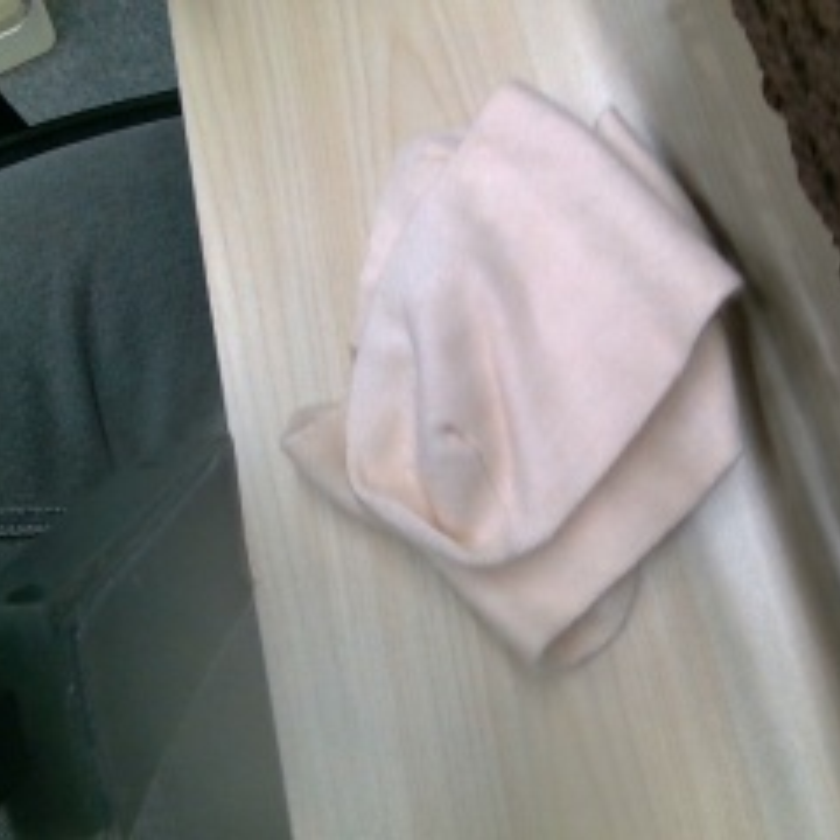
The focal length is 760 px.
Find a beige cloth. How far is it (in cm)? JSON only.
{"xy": [530, 439], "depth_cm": 17.1}
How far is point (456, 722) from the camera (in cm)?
18.0
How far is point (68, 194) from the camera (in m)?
0.326
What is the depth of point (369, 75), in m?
0.228
